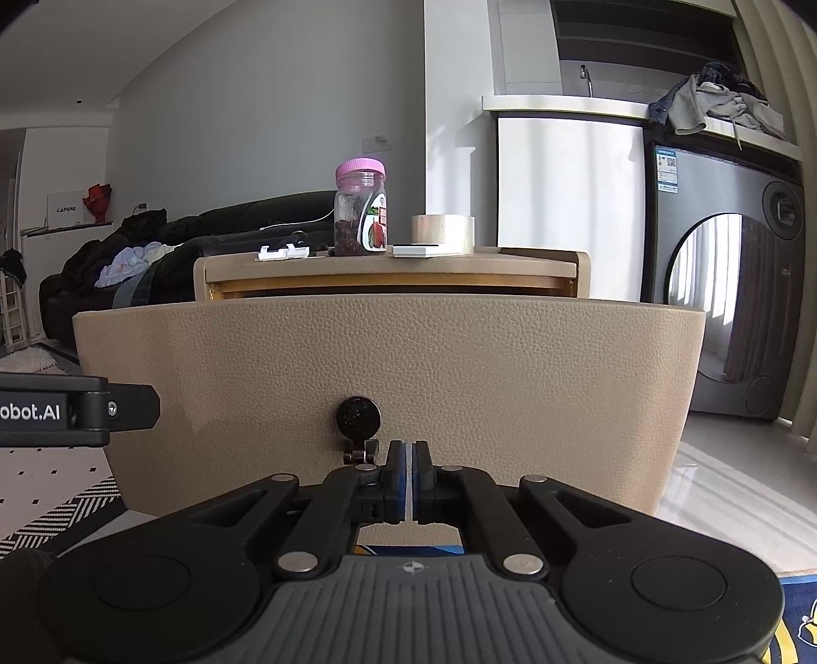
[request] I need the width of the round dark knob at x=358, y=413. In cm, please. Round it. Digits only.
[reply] 2
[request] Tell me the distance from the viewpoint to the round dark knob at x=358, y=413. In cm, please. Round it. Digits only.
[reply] 18
